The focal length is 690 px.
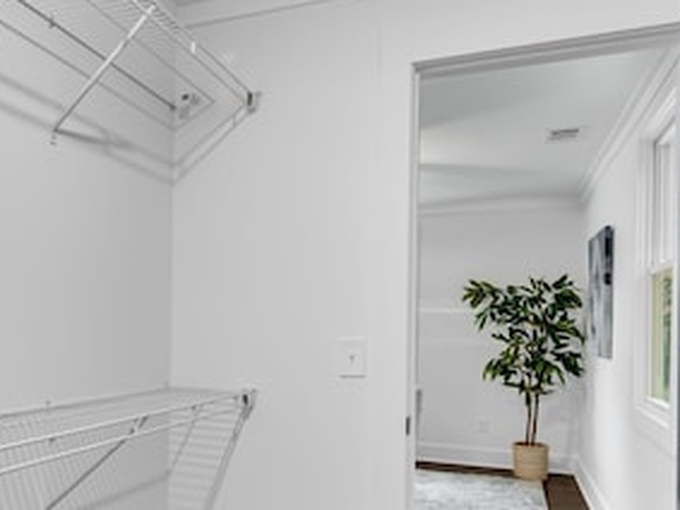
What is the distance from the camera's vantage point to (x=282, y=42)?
229cm

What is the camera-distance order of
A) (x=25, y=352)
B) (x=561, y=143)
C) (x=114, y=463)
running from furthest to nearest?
(x=561, y=143)
(x=114, y=463)
(x=25, y=352)

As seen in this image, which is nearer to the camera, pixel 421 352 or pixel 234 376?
pixel 234 376

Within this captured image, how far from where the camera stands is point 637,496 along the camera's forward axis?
3.49 metres

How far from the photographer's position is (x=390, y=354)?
2.10 m

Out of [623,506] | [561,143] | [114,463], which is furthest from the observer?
[561,143]

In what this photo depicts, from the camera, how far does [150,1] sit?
1.55m

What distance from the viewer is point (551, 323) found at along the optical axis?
19.4 ft

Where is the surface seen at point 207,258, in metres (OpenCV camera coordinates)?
(-0.45, 0.01, 2.29)

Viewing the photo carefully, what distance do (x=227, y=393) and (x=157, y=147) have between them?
2.74ft

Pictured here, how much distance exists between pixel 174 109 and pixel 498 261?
4.55m

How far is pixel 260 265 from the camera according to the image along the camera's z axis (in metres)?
2.24

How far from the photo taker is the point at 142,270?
2121 millimetres

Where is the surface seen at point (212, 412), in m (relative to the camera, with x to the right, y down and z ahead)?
(-0.42, 0.52, 2.19)

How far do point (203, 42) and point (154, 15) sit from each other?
76cm

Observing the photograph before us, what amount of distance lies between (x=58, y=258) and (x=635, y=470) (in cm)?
305

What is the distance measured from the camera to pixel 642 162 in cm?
375

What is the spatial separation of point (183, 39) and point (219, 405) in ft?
3.66

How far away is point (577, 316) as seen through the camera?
6.15m

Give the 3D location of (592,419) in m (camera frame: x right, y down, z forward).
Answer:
(1.78, 1.22, 5.36)

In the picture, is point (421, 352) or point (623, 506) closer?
point (623, 506)

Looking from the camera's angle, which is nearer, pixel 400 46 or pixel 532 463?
pixel 400 46

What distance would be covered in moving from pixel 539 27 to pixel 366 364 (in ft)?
3.46
